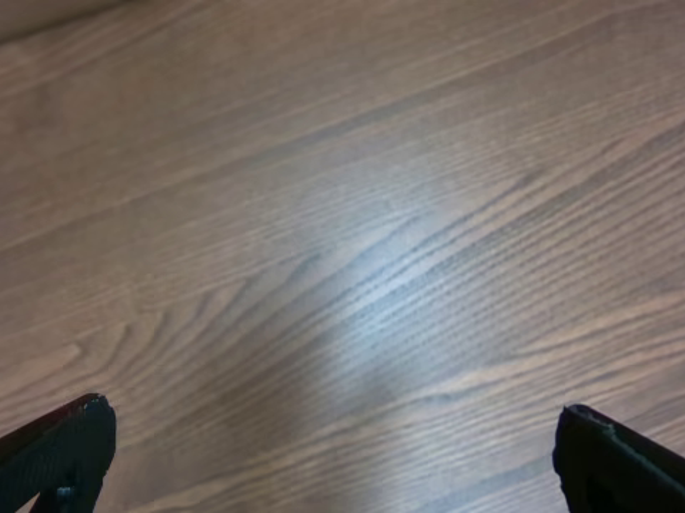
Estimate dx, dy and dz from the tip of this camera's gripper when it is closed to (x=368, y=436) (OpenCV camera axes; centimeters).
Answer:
(2.0, 9.3, 23.0)

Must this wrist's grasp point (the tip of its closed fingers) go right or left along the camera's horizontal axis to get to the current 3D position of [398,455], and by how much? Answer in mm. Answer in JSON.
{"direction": "right", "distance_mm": 41}

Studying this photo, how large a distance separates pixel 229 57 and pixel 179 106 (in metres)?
0.06

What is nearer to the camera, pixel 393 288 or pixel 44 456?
pixel 44 456

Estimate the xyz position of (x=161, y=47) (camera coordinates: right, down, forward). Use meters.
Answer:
(-0.148, -0.171, 0.376)

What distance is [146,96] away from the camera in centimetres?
36.8

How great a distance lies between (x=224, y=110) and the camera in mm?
367

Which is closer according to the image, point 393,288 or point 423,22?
point 393,288

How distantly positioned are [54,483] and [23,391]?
31.3cm

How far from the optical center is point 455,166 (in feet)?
1.19

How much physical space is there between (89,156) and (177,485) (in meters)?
0.26

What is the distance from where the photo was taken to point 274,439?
0.32 meters

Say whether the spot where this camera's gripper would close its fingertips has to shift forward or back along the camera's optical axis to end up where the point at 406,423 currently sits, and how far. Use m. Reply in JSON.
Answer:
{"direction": "forward", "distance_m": 0.232}

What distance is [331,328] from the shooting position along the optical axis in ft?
1.11

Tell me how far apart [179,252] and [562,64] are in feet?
1.12

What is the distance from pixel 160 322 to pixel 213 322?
0.127 feet

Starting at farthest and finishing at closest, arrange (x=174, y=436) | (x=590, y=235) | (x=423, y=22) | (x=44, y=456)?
(x=423, y=22) > (x=590, y=235) > (x=174, y=436) > (x=44, y=456)

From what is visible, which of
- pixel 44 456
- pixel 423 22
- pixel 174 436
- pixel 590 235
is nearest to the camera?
pixel 44 456

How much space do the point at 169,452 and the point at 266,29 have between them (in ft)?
1.10

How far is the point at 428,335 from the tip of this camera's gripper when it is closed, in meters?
0.25

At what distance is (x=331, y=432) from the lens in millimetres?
325

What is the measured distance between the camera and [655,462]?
0.07 m

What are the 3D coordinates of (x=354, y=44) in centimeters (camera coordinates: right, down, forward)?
(1.0, -17.3, 37.9)

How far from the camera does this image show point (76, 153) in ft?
1.18

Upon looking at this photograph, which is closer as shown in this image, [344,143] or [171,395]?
[171,395]

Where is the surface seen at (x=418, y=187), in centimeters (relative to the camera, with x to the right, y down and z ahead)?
(5.9, -5.3, 35.8)

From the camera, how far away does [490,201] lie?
35.7 centimetres
